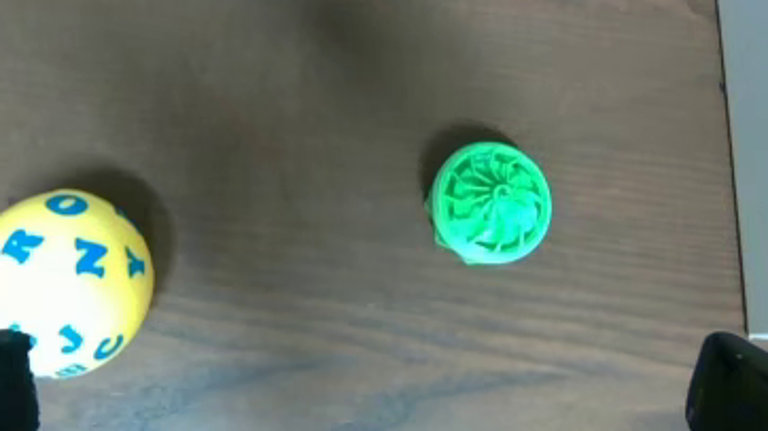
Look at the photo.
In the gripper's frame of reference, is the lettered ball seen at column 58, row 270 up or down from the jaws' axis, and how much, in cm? The gripper should go 7.1 cm down.
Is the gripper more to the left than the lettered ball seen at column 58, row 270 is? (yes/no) no
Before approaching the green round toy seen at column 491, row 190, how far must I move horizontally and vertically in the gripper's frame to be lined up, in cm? Shift 5.9 cm right and 8.0 cm down.
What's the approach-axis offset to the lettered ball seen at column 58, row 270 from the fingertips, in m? Roughly 0.113 m.
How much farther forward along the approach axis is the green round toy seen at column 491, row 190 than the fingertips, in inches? 7.1 in ahead.
